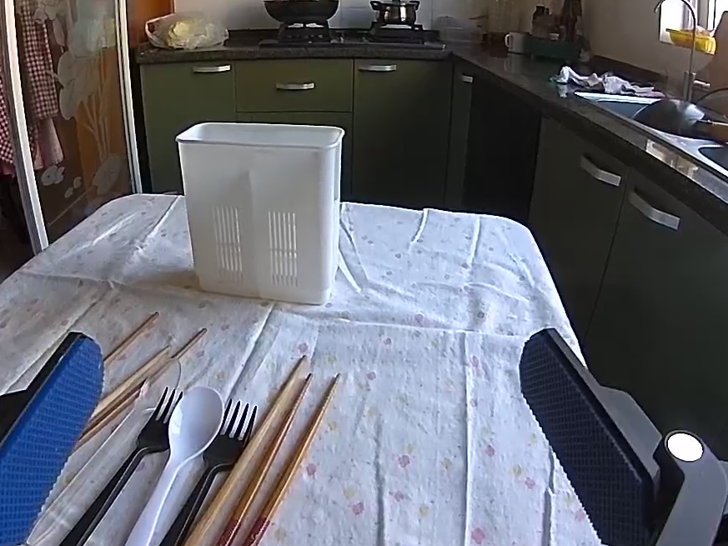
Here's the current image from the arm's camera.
Does the basket at (260, 184) measure less than 3.7 inches from side to side?
[A] No
[B] Yes
[A] No
which one is more distant the white spoon or the basket at (260, 184)
[A] the basket
[B] the white spoon
[A] the basket
